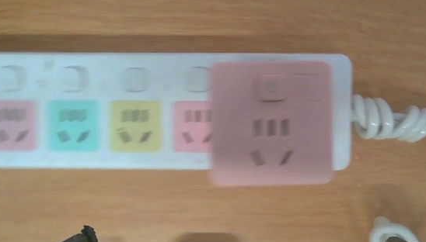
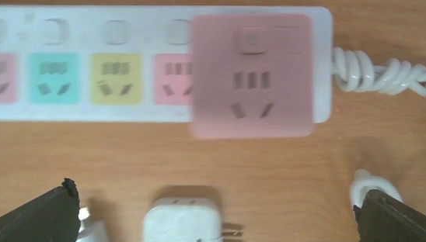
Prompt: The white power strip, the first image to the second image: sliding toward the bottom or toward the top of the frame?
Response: toward the top

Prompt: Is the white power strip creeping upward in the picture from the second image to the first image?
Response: no

